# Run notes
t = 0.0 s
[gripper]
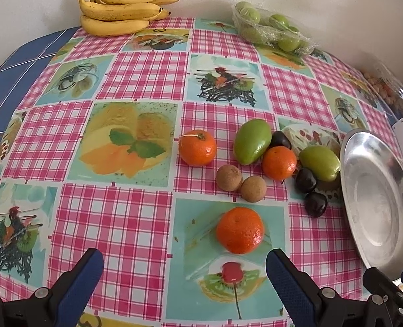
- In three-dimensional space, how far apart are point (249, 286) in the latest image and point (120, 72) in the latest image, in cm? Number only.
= 33.5
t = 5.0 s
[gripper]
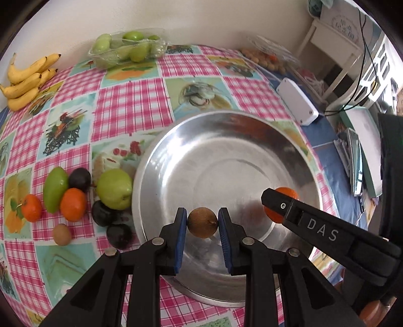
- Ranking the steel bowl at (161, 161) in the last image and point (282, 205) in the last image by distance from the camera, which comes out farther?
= steel bowl at (161, 161) in the last image
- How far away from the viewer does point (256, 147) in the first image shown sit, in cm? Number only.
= 19.9
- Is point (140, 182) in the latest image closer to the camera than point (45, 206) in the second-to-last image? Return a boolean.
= true
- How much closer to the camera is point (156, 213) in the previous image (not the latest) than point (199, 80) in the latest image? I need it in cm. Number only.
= 7.9
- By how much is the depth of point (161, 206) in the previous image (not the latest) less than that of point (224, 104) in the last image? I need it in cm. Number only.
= 6.0
